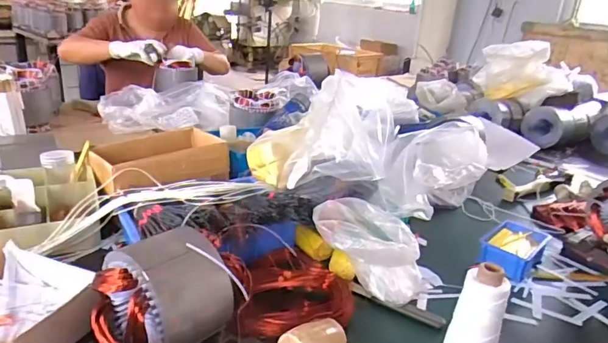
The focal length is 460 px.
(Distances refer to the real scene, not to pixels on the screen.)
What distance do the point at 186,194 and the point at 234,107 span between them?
60.2 centimetres

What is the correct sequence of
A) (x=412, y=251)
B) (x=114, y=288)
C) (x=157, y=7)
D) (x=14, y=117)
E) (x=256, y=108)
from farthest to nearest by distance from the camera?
(x=157, y=7)
(x=256, y=108)
(x=14, y=117)
(x=412, y=251)
(x=114, y=288)

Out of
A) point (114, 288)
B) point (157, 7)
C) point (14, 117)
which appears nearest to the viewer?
point (114, 288)

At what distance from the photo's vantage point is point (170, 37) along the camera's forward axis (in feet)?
7.32

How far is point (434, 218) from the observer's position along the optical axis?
1.22 metres

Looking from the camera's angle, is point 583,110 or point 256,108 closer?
point 256,108

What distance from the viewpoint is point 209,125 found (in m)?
1.53

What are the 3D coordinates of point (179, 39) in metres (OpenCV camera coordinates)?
(-0.605, -0.640, 2.241)

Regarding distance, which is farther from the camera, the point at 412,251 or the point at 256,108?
the point at 256,108

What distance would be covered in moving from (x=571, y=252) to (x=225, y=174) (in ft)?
2.56

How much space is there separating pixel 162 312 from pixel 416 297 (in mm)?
442

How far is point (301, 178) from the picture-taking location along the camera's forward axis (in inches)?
34.80

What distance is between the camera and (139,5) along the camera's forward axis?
6.850ft

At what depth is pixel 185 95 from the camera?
150.8cm

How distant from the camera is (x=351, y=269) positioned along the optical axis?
0.80 meters

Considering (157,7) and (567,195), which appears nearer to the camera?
(567,195)

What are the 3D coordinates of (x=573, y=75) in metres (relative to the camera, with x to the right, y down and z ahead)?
(1.288, -0.459, 2.205)

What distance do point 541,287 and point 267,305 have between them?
0.53 m

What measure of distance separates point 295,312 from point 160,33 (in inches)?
73.47

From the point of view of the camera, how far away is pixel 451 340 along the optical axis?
0.61 metres

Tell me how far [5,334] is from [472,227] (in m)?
0.98

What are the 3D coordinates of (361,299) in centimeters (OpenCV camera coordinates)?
(9.6, 21.3, 77.1)

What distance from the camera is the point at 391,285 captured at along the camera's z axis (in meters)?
0.75
